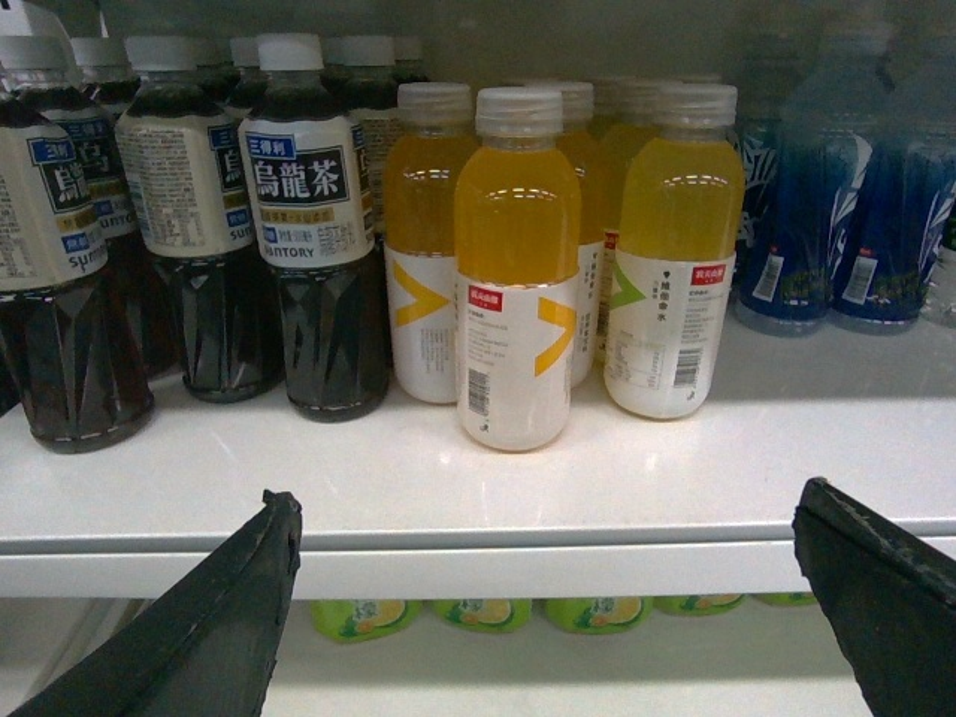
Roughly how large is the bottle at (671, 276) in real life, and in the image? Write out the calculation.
True span: about 18.3 cm
Edges: (652, 417), (698, 86)
Span in pixels = sqrt((698 - 652)^2 + (417 - 86)^2) = 334 px
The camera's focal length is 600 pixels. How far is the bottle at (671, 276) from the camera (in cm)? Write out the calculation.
Distance = focal length * true span / span in pixels = 600 * 18.3 / 334 = 32.9 cm
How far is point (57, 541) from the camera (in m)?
0.28
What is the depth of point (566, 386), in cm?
33.2
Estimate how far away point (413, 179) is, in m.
0.32
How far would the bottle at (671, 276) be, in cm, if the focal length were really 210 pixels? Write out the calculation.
Distance = focal length * true span / span in pixels = 210 * 18.3 / 334 = 11.5 cm
